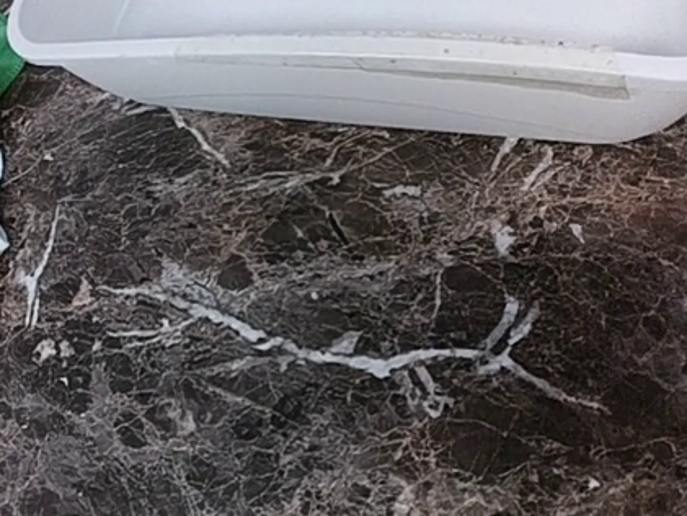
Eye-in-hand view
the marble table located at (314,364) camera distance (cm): 21.9
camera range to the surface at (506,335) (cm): 20.5
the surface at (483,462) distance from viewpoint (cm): 19.1
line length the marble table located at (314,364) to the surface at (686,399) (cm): 14.7
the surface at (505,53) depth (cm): 15.2
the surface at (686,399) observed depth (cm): 17.9
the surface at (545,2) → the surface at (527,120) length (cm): 9.4
